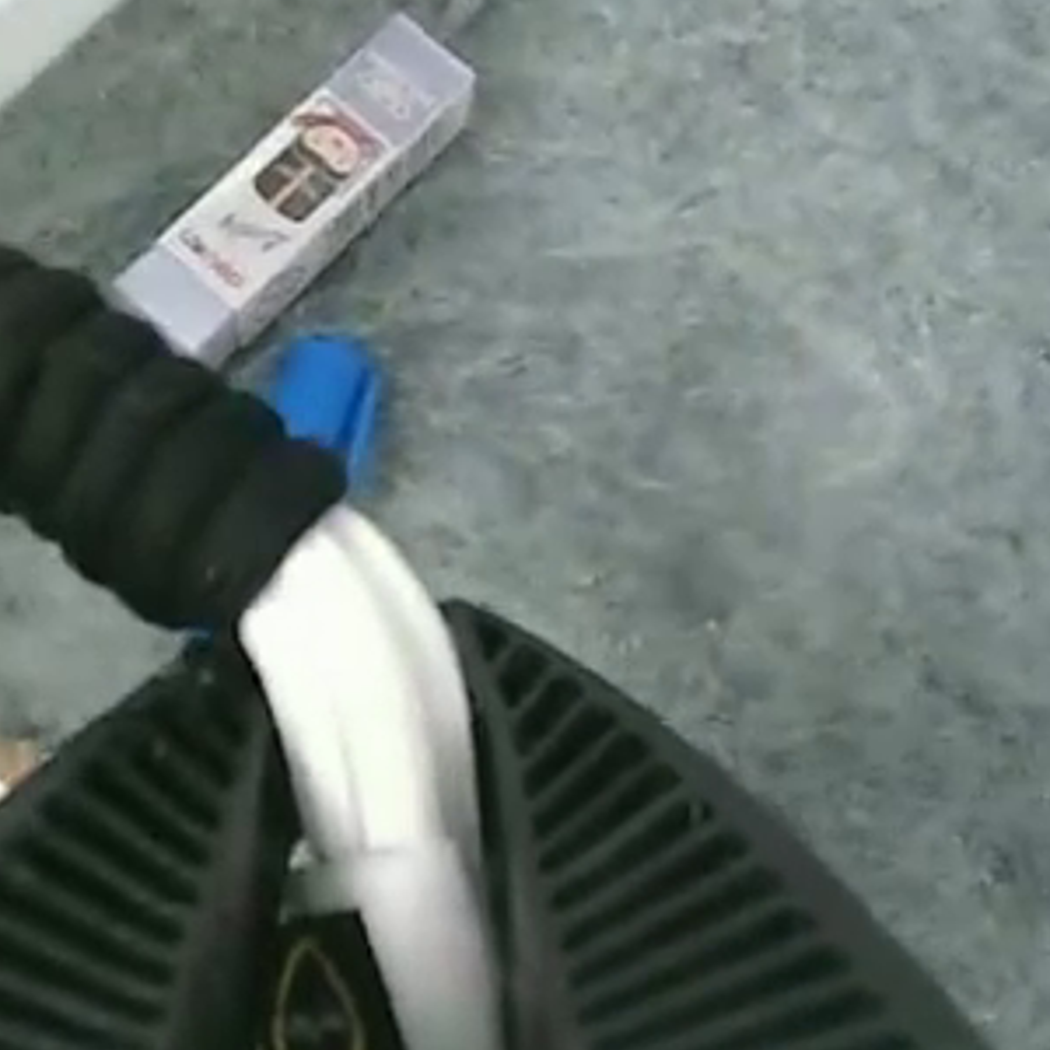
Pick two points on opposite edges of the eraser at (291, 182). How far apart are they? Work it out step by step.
True size: about 1.9 cm
Opposite edges: (256, 147), (347, 239)
Apparent size = sqrt((347 - 256)^2 + (239 - 147)^2) = 129 px
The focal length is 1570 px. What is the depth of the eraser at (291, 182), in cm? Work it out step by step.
Depth = focal length * true size / apparent size = 1570 * 1.9 / 129 = 23.1 cm
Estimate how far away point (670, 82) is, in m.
0.26
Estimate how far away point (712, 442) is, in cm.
24.3
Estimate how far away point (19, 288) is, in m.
0.11
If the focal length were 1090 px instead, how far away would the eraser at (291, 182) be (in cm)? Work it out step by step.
Depth = focal length * true size / apparent size = 1090 * 1.9 / 129 = 16.1 cm
